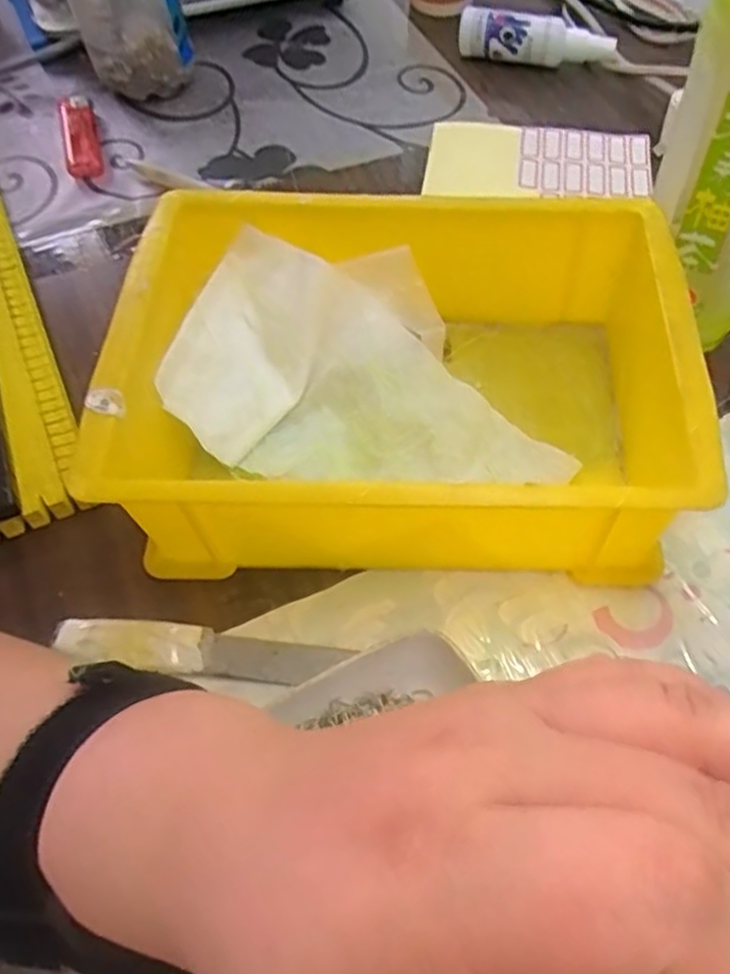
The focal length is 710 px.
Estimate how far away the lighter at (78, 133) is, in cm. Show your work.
Opposite edges: (74, 96), (88, 180)
Actual span ≈ 5.7 cm
Span in pixels = √((88 − 74)² + (180 − 96)²) = 85 px
Depth = focal length × actual span ÷ span in pixels = 710 × 5.7 ÷ 85 = 47.6 cm
